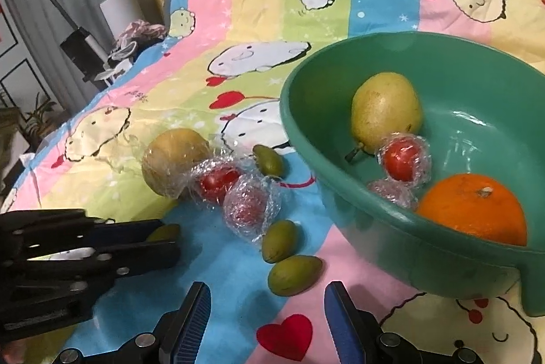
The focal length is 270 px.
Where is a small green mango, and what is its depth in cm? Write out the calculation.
Location: (293, 275)
Edge pixels: (268, 286), (323, 262)
Size in pixels = √((323 - 268)² + (286 - 262)²) = 60 px
Real size ≈ 3.2 cm
Distance from the camera = focal length · real size / size in pixels = 270 · 3.2 / 60 = 14.4 cm
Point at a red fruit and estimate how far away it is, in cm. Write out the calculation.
Location: (212, 187)
Edge pixels: (205, 199), (227, 165)
Size in pixels = √((227 - 205)² + (199 - 165)²) = 40 px
Real size ≈ 2.7 cm
Distance from the camera = focal length · real size / size in pixels = 270 · 2.7 / 40 = 18.2 cm
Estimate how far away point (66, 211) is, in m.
0.160
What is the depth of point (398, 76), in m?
0.161
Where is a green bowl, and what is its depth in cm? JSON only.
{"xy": [482, 83], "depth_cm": 15.1}
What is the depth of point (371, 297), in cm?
13.0
